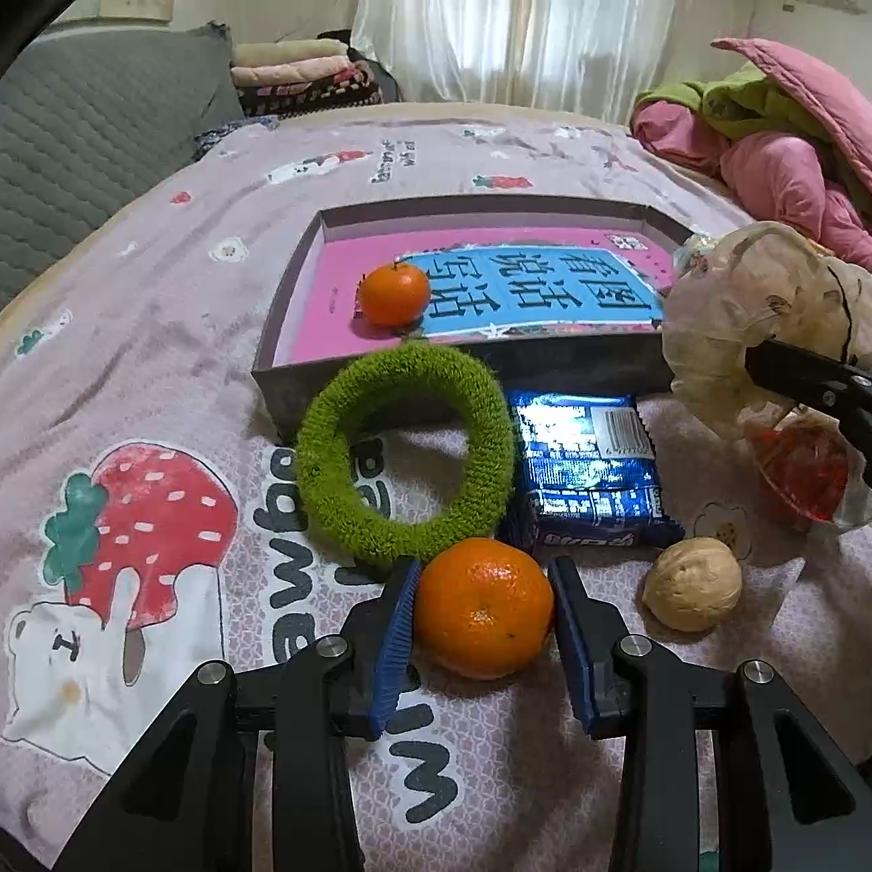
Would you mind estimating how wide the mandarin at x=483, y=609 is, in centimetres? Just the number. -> 3.7
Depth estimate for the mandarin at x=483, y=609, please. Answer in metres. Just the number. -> 0.097
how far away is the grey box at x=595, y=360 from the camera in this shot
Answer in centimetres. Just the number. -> 16.8
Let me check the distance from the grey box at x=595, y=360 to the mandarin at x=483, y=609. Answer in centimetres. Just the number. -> 11.5
